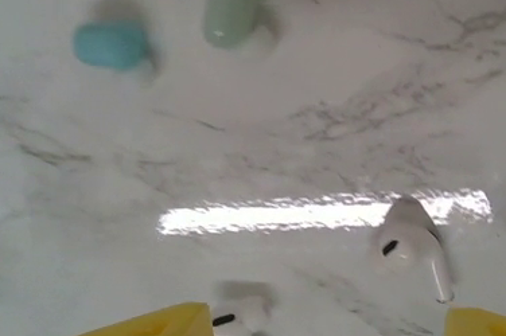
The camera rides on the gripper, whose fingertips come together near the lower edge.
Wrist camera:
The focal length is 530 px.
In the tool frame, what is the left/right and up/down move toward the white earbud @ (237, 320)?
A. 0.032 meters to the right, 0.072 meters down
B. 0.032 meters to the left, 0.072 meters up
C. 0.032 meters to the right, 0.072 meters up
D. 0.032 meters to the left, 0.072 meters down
D.
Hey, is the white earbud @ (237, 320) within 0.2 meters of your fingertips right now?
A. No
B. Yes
B.
